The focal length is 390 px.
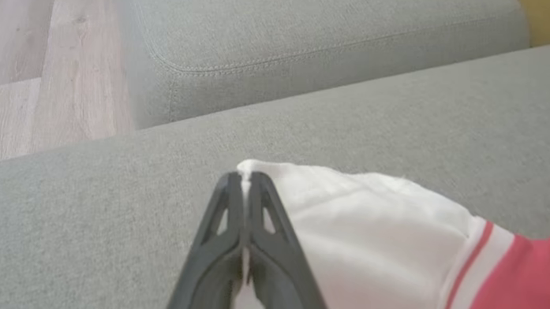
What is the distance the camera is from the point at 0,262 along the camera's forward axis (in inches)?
8.52

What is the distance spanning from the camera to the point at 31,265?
0.215 metres

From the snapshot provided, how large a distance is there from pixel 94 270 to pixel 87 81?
898 mm

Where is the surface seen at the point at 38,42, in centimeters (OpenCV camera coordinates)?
(-72.8, -34.5, 112.1)

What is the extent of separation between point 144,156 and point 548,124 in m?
0.303

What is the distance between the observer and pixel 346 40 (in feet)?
1.571

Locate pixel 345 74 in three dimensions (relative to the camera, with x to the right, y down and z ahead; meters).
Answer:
(0.085, -0.099, 0.484)

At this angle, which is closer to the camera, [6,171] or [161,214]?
[161,214]

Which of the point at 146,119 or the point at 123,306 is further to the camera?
the point at 146,119

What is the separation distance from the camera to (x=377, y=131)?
0.296 meters

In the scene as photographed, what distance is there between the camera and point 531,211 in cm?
23.7

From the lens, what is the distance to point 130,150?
0.294 m

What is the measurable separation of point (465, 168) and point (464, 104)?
81 mm

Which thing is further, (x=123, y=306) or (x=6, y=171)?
(x=6, y=171)

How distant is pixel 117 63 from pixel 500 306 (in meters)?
1.059

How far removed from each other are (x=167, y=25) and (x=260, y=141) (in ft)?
0.912

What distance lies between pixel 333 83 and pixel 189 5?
0.215m

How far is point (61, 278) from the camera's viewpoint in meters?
0.208

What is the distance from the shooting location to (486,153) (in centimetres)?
27.5

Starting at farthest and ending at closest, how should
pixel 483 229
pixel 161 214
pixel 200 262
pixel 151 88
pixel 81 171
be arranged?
pixel 151 88 > pixel 81 171 > pixel 161 214 > pixel 483 229 > pixel 200 262

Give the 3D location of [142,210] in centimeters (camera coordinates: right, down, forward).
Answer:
(-8.5, 3.6, 24.3)

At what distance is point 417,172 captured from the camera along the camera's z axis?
0.262m

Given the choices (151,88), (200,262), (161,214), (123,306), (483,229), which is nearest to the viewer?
(200,262)
